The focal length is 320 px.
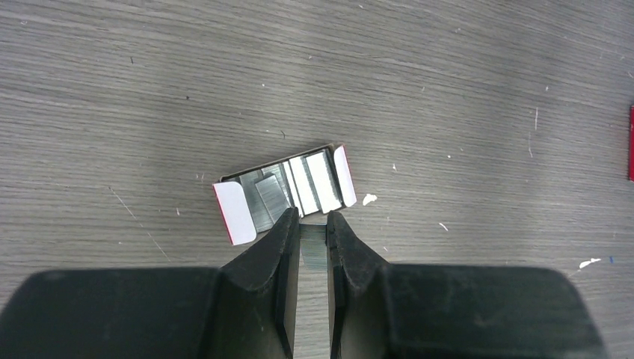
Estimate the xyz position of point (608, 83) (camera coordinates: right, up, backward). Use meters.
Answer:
(0.245, 0.083, -0.269)

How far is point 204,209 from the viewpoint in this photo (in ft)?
0.596

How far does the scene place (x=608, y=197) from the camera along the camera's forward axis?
0.938 feet

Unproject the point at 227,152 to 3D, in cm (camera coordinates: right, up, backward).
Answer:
(-5.0, 1.7, -18.2)

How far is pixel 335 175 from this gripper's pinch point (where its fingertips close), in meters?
0.047

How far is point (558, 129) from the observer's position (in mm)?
258

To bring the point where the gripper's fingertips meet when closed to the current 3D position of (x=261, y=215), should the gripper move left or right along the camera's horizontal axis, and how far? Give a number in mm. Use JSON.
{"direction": "left", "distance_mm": 28}

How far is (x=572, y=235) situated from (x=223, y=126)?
11.85 inches

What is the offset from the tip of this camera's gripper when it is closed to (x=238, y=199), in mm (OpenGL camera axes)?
(-39, 9, -22)

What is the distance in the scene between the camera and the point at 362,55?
7.87 inches

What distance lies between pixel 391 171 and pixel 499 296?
187 millimetres

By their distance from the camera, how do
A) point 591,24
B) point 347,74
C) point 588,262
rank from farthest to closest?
point 588,262 → point 591,24 → point 347,74

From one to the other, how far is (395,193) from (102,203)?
172 millimetres

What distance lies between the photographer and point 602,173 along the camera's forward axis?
28.0cm

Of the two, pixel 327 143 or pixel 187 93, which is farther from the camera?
pixel 327 143

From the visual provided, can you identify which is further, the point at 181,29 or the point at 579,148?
the point at 579,148

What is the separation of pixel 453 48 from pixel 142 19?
0.191m

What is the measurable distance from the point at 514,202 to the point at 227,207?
219mm

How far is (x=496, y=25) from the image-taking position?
8.94 inches

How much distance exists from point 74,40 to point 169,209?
0.307ft

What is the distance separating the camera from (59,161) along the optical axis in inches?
6.21

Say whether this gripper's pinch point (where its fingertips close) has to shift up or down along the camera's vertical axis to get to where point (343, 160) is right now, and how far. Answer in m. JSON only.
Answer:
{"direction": "up", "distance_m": 0.030}

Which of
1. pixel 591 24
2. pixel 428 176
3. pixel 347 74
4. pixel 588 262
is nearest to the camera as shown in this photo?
pixel 347 74

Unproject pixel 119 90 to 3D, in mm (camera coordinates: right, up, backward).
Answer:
(-100, 46, -162)

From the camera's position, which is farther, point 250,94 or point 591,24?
point 591,24

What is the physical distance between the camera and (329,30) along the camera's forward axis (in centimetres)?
19.2

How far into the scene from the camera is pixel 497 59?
23.1 cm
